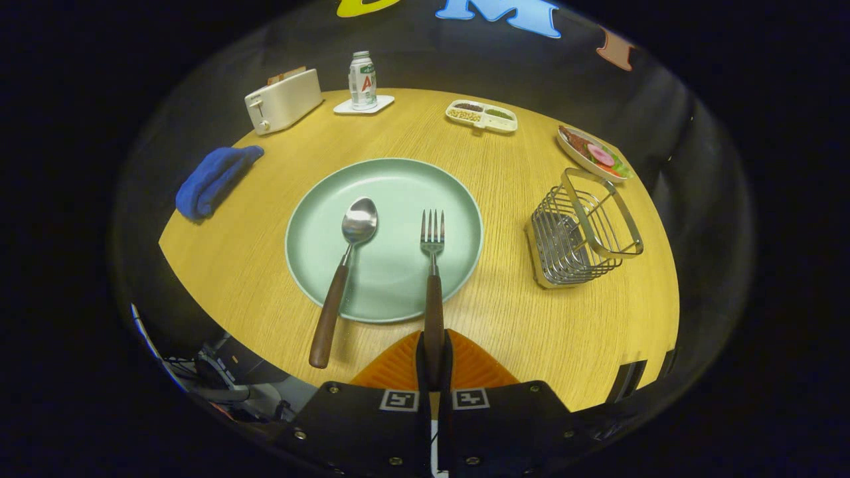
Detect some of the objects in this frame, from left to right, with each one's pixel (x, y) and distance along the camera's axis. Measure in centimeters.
- spoon with brown handle: [359, 223]; 21.7 cm
- light green plate: [388, 273]; 20.5 cm
- white divided food tray: [482, 120]; 35.4 cm
- metal wire basket: [576, 237]; 22.5 cm
- white plate with food: [590, 153]; 32.6 cm

